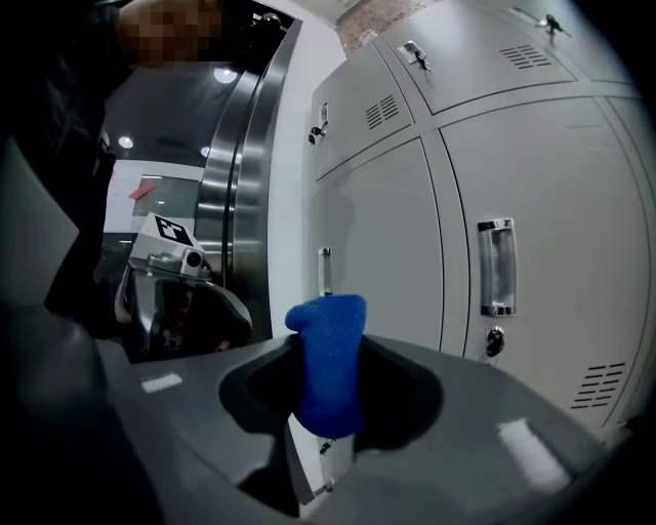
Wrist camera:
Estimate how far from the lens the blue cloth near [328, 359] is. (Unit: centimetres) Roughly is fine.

7 centimetres

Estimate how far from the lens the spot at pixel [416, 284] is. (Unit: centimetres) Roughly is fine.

18 centimetres

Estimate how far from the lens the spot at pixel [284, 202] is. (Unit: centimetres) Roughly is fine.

40 centimetres

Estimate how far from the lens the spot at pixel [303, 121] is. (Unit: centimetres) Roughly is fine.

45 centimetres

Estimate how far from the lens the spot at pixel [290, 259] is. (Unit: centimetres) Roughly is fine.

40 centimetres

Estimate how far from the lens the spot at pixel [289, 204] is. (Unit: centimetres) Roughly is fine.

41 centimetres

